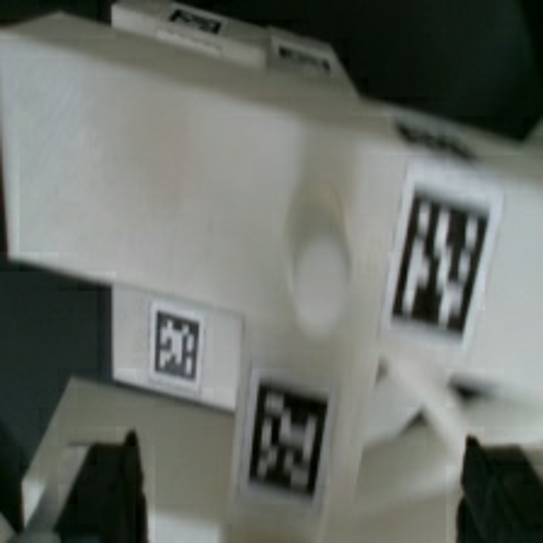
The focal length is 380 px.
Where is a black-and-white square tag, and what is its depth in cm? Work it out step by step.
Pixel: (175, 335)
Opposite edges: (151, 346), (202, 346)
Apparent size = 202 − 151 = 51 px
Physical size ≈ 2.4 cm
Depth = focal length × physical size / apparent size = 380 × 2.4 / 51 = 17.9 cm
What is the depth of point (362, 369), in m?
0.106
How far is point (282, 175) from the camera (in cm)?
9.1
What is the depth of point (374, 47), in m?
0.181
